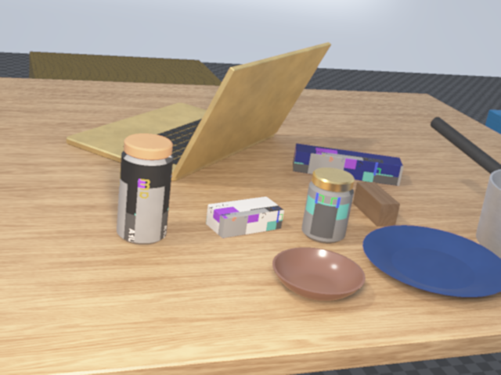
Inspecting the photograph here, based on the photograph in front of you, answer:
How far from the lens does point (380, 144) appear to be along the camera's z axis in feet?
4.799

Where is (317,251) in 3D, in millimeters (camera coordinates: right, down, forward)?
(86, 82, 930)

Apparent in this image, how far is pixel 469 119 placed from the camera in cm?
173.4

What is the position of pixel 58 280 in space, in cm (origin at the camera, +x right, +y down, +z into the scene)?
(-22.2, 10.7, 83.3)

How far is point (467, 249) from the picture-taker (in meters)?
1.020

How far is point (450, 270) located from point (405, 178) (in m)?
0.348

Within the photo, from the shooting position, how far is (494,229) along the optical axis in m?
1.038

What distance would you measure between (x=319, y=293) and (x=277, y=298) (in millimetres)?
57

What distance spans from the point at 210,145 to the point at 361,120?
54.4cm

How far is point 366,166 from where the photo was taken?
1244 mm

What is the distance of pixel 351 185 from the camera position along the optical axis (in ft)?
3.227

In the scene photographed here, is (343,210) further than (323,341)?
Yes

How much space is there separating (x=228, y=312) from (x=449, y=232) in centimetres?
40.2

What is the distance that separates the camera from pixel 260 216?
1.004m

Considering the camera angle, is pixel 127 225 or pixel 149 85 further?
pixel 149 85

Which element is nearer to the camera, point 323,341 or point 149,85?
point 323,341

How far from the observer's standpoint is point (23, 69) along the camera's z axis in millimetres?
4846
